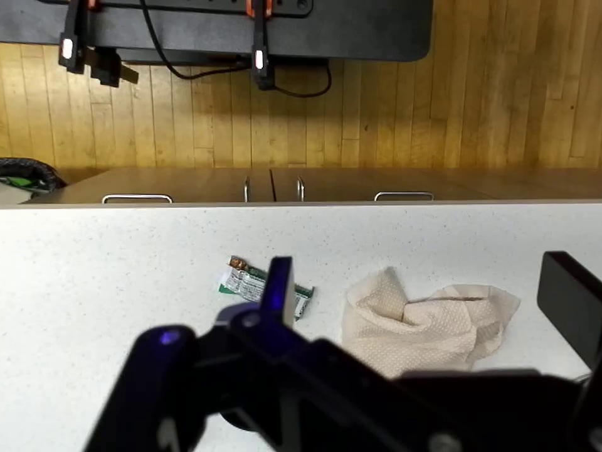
Q: distance between the spot at <444, 234> and the spot at <291, 135>? I need it in feet.
2.9
Say the depth of the spot at <540, 85>. I need it in feet.
4.8
Estimate the camera's range to the spot at <150, 311>. I need it in feet.
2.2
Which is farther from the spot the photo was taken from, the spot at <498, 41> or the spot at <444, 234>?
spot at <498, 41>
